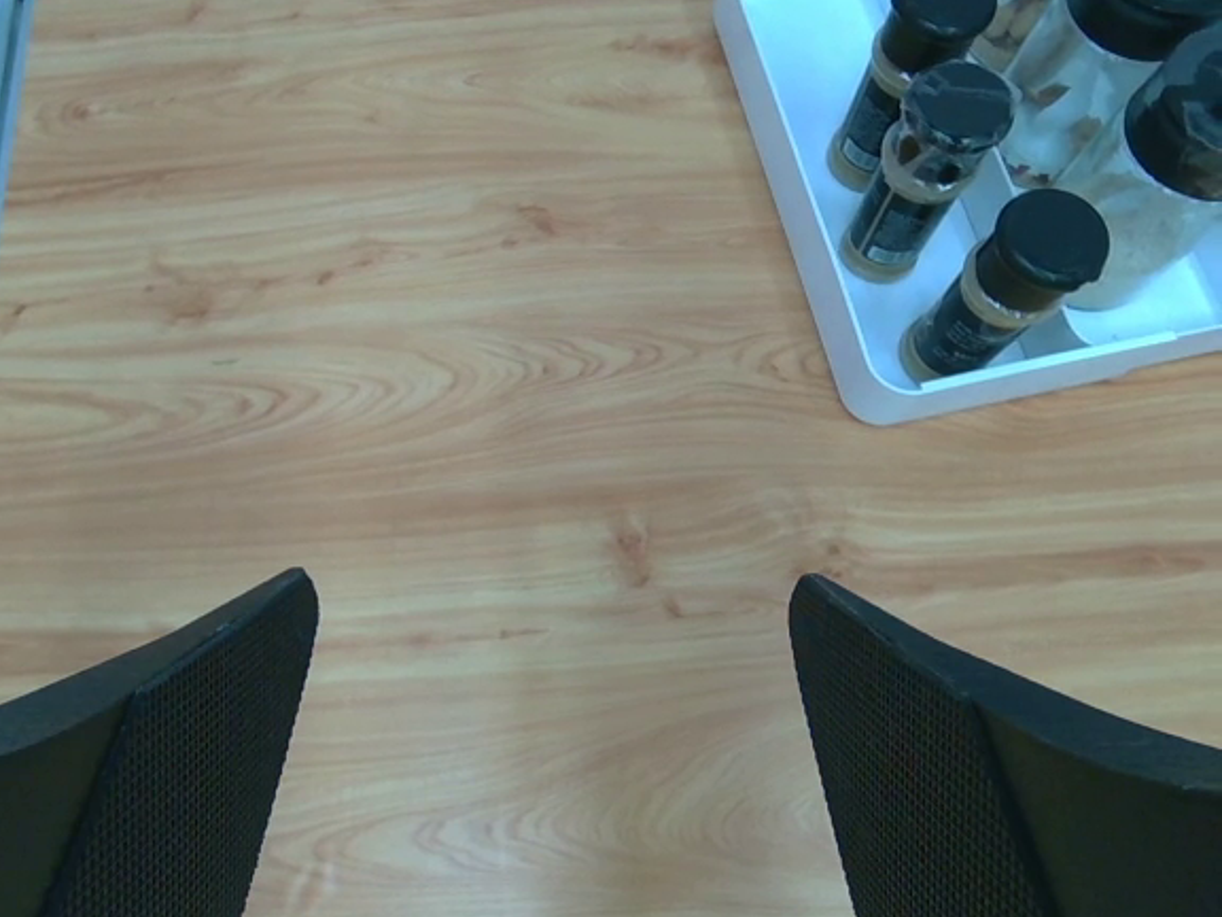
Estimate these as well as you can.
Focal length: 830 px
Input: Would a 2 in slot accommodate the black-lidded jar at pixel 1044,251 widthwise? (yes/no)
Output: Yes
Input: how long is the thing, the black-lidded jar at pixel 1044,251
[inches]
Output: 4.1 in
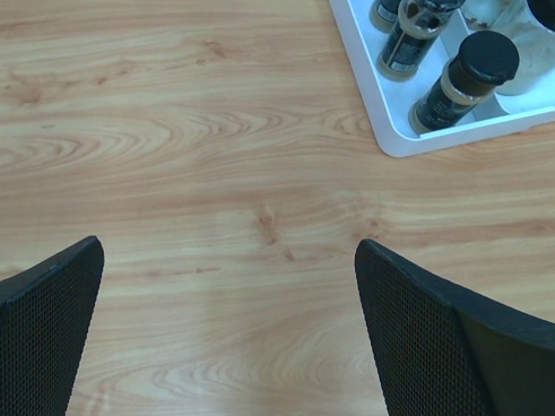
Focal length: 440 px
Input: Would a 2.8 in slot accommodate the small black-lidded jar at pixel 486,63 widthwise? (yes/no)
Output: Yes
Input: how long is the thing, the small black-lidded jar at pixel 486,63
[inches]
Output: 4.1 in
